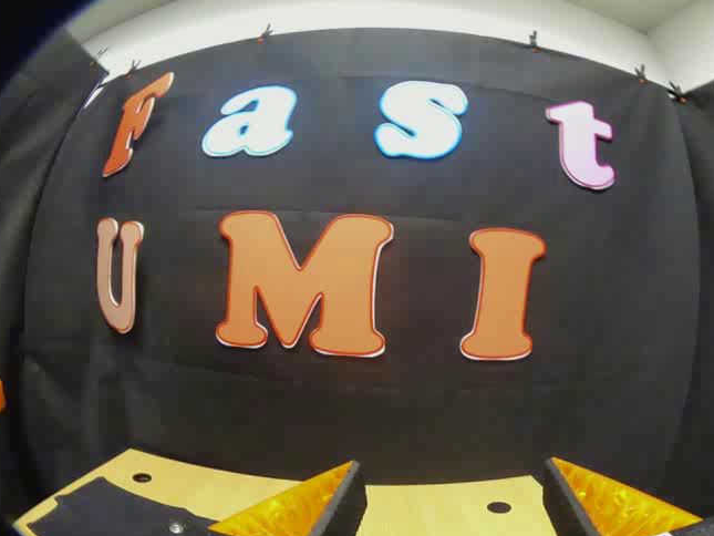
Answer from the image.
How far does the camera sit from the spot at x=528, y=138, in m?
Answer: From the viewpoint of this photo, the spot at x=528, y=138 is 0.757 m away.
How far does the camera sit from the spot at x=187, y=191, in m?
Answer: From the viewpoint of this photo, the spot at x=187, y=191 is 0.754 m away.
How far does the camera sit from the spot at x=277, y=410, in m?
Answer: From the viewpoint of this photo, the spot at x=277, y=410 is 0.698 m away.
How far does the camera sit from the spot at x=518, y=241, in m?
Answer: From the viewpoint of this photo, the spot at x=518, y=241 is 0.716 m away.
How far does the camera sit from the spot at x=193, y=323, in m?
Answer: From the viewpoint of this photo, the spot at x=193, y=323 is 0.720 m away.
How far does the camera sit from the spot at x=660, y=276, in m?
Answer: From the viewpoint of this photo, the spot at x=660, y=276 is 0.690 m away.
